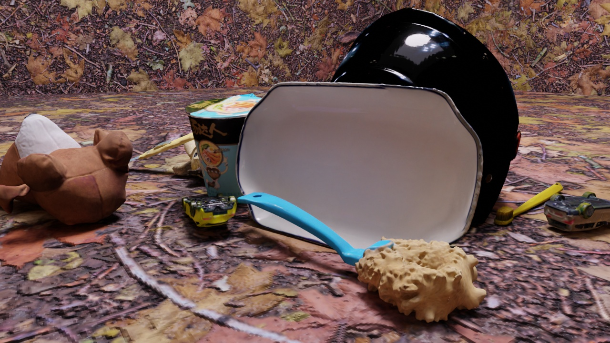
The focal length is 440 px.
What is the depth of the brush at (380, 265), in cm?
38.6
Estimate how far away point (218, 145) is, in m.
0.508
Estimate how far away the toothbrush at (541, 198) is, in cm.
54.7
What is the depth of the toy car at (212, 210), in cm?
48.8
